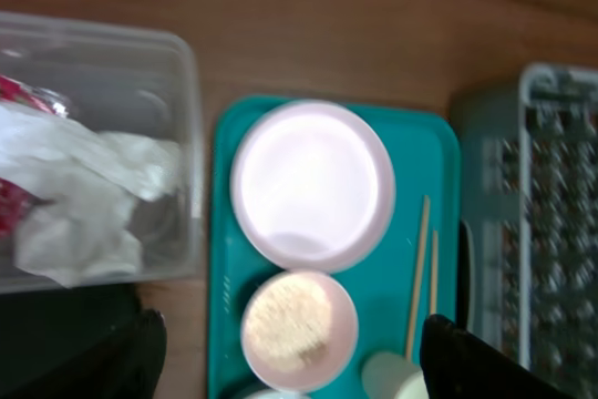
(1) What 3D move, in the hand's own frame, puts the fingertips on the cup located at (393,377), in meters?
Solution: 0.105 m right, 0.262 m down and 0.187 m forward.
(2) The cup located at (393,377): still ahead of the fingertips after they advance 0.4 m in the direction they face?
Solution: No.
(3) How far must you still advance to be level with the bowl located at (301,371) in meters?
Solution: 0.188 m.
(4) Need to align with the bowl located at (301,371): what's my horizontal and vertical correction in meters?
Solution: 0.008 m right and 0.254 m down.
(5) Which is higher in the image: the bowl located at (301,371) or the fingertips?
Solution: The fingertips.
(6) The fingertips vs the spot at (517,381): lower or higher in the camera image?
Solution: Higher.
